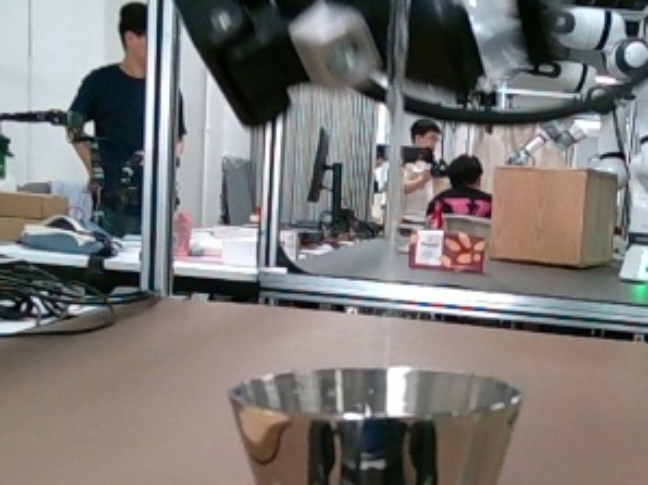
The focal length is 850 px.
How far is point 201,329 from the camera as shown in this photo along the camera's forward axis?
117.1 centimetres

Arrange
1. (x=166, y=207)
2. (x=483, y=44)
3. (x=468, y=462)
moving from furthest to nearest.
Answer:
1. (x=166, y=207)
2. (x=483, y=44)
3. (x=468, y=462)

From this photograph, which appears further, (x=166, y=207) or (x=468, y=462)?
(x=166, y=207)

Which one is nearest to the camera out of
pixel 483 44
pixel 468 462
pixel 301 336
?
pixel 468 462

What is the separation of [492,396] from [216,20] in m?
0.228

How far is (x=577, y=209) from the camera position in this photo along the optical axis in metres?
2.875

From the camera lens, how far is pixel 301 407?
143mm

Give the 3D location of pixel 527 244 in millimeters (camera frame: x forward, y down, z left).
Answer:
(2961, 6, -724)

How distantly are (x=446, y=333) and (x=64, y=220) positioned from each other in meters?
1.421

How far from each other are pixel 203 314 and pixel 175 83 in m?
0.371

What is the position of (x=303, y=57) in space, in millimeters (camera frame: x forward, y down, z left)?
(326, -67, 7)

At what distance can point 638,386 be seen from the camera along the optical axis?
0.955 meters

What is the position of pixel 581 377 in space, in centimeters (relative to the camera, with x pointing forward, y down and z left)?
(99.9, 16.4, -31.7)

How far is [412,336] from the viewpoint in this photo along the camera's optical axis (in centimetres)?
123.4

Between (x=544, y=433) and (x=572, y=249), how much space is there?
224.9 cm

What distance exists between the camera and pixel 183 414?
728 millimetres

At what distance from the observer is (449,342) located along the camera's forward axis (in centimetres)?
118.8

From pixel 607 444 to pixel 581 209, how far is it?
2.280 metres

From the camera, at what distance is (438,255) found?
2537mm

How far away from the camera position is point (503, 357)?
3.573ft

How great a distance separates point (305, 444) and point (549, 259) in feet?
9.530
